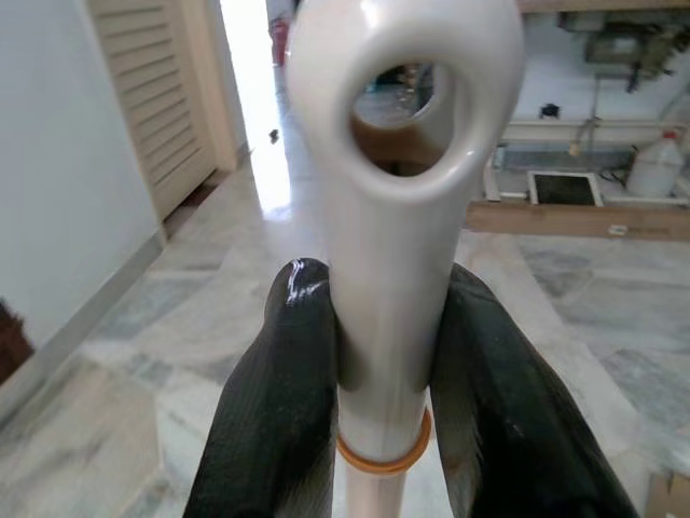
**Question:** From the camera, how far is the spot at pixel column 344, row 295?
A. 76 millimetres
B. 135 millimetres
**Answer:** A

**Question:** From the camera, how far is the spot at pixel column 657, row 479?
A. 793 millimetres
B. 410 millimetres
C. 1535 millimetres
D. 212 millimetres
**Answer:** A

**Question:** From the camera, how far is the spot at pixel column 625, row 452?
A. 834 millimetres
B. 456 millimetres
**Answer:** A

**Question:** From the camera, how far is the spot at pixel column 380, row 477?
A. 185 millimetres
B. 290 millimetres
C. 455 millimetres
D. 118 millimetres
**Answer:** D

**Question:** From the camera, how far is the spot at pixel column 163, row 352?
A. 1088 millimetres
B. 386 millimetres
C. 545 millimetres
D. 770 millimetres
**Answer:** A

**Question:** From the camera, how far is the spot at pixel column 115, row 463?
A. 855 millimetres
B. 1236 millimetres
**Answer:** A

